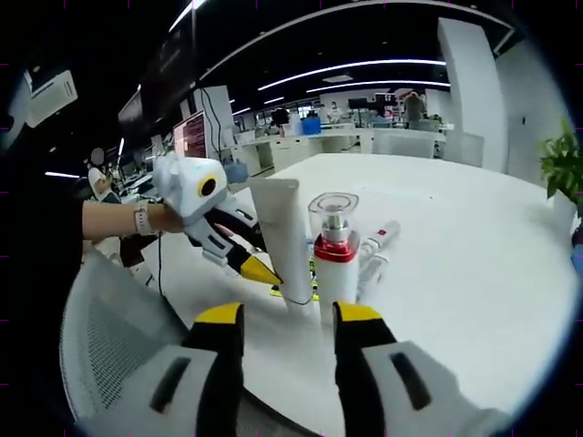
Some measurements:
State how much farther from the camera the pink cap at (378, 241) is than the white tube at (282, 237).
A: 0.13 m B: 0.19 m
A
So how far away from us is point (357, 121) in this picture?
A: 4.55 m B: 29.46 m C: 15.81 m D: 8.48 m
A
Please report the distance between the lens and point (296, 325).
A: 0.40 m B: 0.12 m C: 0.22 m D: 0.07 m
C
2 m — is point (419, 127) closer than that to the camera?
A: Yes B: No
B
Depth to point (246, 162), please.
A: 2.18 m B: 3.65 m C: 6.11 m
B
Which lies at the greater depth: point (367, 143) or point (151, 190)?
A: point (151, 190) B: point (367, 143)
B
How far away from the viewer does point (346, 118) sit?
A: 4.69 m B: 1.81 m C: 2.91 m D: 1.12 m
A
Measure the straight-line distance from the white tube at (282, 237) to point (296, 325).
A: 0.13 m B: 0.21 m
A
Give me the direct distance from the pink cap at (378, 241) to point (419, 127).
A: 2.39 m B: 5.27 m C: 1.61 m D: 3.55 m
D
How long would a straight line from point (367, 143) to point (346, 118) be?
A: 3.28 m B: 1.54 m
A
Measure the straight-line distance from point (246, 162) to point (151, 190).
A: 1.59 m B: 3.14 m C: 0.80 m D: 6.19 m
B
